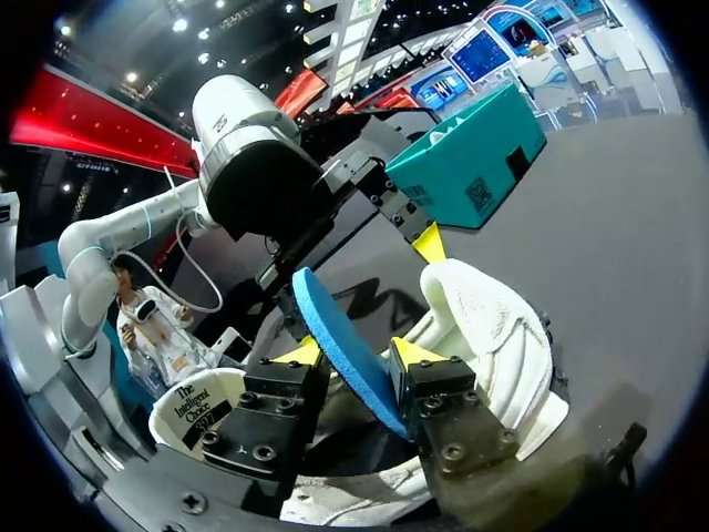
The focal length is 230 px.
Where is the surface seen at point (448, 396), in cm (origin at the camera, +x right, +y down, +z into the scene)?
(3.0, 4.8, 6.6)

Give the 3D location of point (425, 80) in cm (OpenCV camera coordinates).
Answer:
(194.0, -512.4, 528.7)

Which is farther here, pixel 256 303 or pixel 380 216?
pixel 256 303

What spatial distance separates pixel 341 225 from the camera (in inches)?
100.87

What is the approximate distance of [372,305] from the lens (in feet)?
1.262

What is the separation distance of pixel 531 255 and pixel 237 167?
0.273 meters

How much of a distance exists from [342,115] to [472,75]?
17.818ft

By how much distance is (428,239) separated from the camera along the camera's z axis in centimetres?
13.6

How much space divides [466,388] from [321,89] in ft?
22.191

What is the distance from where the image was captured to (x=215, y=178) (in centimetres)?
10.5

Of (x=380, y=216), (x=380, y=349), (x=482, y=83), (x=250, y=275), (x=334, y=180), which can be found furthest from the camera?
(x=482, y=83)

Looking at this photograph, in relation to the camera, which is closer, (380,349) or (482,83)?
(380,349)

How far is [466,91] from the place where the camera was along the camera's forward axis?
5151 millimetres

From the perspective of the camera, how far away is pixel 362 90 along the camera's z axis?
219.62 inches

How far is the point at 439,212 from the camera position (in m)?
0.392

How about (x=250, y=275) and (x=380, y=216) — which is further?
(x=250, y=275)

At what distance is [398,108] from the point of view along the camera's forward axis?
2.454 meters

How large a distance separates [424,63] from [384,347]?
8.214 meters

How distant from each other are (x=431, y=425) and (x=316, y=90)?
6690 millimetres

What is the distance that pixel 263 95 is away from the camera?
7.82 inches

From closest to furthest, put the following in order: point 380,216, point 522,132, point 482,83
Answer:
point 522,132, point 380,216, point 482,83

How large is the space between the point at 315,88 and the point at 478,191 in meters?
6.468

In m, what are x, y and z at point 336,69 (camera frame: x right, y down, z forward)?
(-0.657, -5.230, 5.069)
